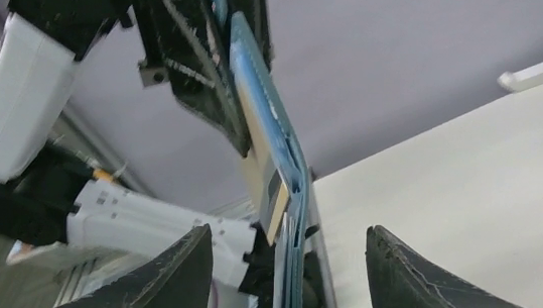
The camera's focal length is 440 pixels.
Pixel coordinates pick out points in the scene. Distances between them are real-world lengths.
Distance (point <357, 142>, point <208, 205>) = 315 mm
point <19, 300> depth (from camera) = 2644 mm
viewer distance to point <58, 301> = 889 mm
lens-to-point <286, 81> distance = 723 mm
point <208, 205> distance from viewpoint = 863 mm
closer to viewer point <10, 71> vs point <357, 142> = point <10, 71>
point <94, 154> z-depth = 760 mm
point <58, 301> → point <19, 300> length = 2147 mm
